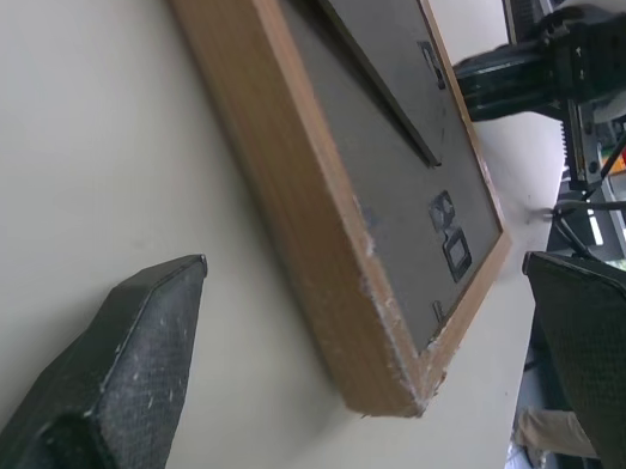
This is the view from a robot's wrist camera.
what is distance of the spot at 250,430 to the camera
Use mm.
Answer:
103 millimeters.
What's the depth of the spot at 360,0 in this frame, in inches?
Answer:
Depth: 5.8 inches.
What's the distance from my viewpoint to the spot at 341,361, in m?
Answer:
Estimated at 0.114 meters.
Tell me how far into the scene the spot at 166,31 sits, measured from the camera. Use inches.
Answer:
The camera is 4.4 inches from the spot at 166,31.
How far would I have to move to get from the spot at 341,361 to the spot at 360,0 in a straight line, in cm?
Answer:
Roughly 11.1 centimeters.
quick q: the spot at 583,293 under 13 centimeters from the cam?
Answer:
yes
